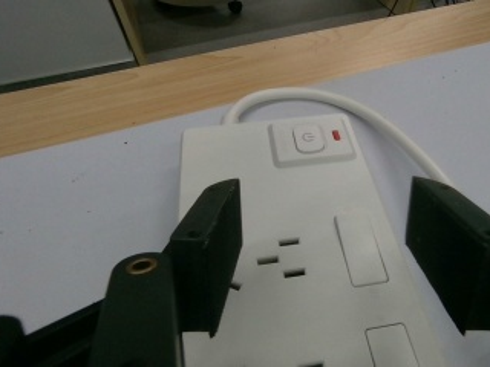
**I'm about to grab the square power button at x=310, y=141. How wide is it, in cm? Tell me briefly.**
Best guess: 4cm.

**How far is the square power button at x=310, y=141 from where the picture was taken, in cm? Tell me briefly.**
Around 16cm.

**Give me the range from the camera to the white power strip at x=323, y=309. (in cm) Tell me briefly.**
About 11cm from the camera.

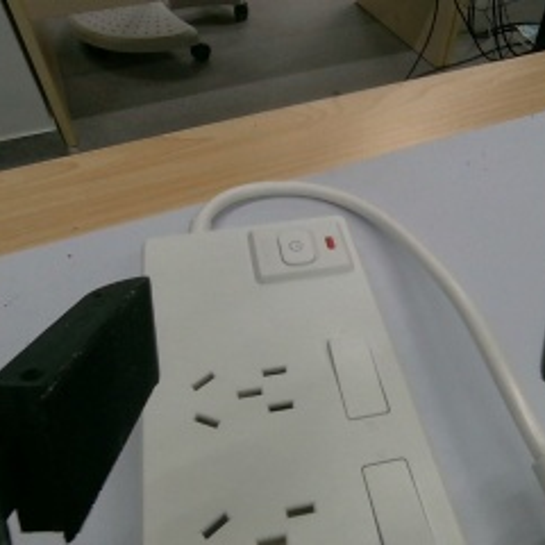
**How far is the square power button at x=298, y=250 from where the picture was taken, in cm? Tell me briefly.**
Around 20cm.

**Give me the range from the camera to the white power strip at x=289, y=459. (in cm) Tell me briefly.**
About 15cm from the camera.

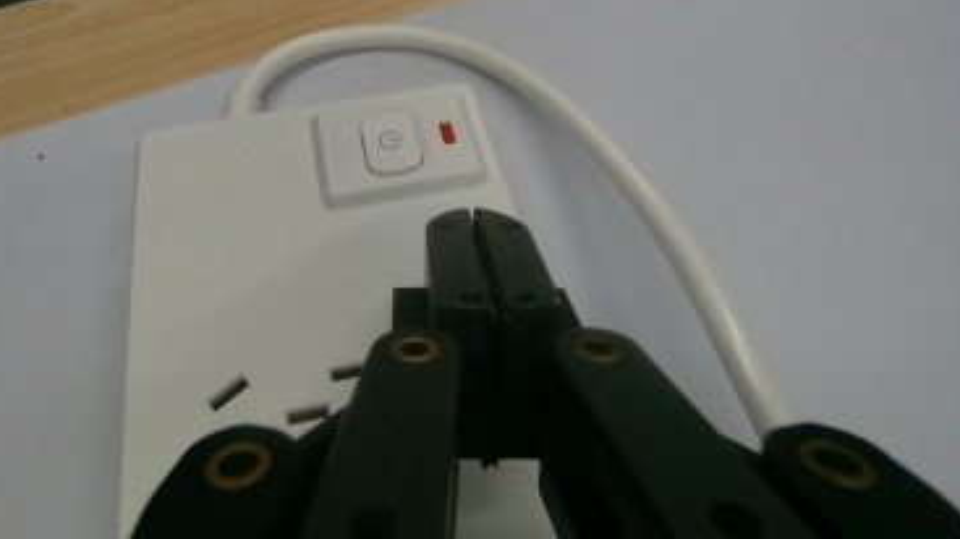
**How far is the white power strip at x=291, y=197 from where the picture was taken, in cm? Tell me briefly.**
Around 13cm.

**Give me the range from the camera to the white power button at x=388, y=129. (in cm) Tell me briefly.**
About 14cm from the camera.

